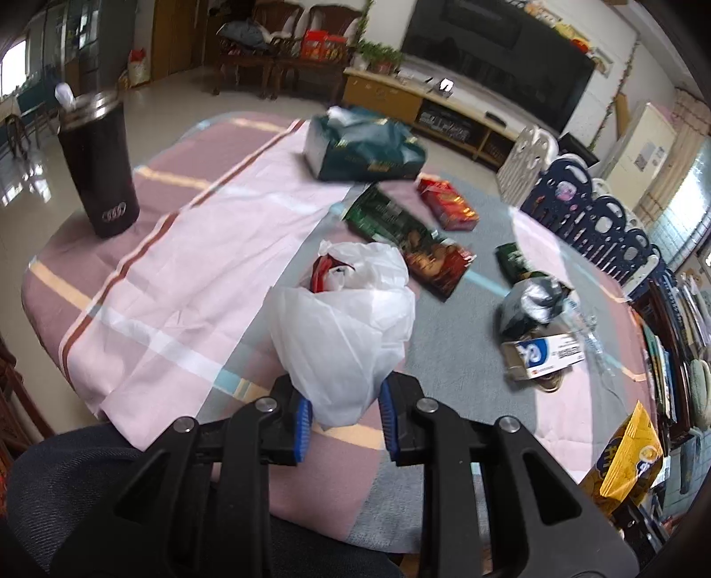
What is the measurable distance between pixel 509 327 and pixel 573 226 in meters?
1.58

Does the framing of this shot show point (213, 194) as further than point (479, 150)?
No

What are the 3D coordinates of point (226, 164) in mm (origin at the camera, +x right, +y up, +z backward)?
(-161, 166, -324)

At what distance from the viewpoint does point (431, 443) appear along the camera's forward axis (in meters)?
0.06

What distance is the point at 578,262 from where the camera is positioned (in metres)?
0.42

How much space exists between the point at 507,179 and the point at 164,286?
2.07 meters

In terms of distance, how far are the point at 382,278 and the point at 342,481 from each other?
0.436 ft

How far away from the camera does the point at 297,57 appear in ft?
5.29

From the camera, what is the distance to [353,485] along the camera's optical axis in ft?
0.46

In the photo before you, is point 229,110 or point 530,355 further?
point 229,110

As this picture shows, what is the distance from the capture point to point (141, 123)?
1430 mm

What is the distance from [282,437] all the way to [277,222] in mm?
235

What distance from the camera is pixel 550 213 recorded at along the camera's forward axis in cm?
120.8

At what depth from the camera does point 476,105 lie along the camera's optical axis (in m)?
1.84

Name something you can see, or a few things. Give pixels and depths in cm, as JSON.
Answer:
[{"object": "green wrapper", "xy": [409, 240], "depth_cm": 27.1}, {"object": "white plastic bag", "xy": [343, 330], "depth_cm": 8.5}]

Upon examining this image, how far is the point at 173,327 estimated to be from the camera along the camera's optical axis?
0.17 m

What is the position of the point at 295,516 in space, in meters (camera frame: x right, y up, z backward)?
(-0.029, -0.139, -0.120)

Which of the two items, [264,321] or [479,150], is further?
[479,150]
